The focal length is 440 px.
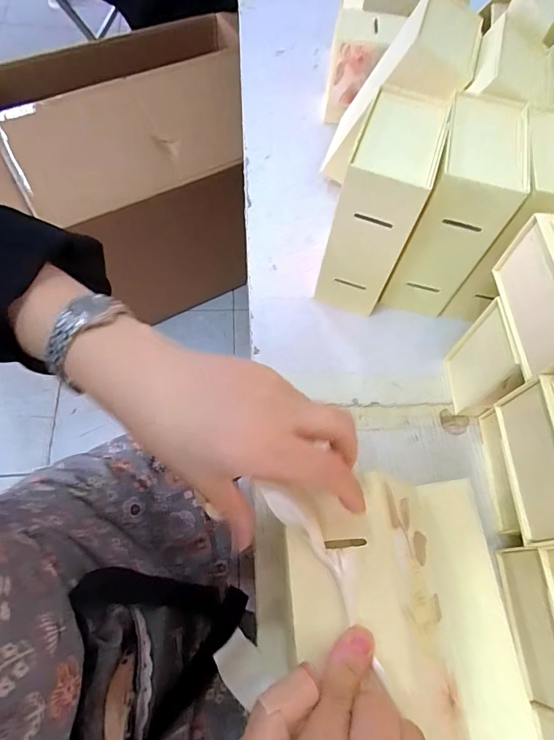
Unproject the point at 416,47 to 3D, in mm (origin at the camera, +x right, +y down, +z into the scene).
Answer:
(116, -268, 366)

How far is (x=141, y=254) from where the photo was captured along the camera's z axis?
899mm

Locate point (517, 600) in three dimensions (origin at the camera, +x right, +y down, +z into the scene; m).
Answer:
(0.184, 0.176, 0.334)

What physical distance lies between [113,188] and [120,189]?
0.02 metres

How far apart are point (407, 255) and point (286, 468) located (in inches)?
9.59

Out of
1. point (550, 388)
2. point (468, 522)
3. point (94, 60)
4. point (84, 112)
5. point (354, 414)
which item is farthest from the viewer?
point (94, 60)

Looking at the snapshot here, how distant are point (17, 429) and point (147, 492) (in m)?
0.79

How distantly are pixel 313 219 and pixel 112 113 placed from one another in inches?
26.05

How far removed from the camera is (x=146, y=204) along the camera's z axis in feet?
2.91

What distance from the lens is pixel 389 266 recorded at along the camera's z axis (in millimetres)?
375

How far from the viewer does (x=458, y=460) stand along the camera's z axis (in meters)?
0.39

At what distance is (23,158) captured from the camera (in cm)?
92.9

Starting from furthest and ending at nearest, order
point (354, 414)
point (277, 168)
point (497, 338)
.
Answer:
point (277, 168) → point (354, 414) → point (497, 338)

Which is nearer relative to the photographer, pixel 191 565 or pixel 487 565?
pixel 487 565

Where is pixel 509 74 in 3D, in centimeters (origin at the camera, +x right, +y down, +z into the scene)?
(18.5, -23.5, 34.9)

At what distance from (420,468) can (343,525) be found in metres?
0.16

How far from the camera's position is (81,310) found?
0.775 ft

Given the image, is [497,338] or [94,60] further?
[94,60]

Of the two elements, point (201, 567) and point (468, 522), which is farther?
point (201, 567)

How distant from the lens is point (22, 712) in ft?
0.73

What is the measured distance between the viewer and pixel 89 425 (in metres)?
1.15

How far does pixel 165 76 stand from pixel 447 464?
3.294 ft

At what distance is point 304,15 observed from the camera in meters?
0.68
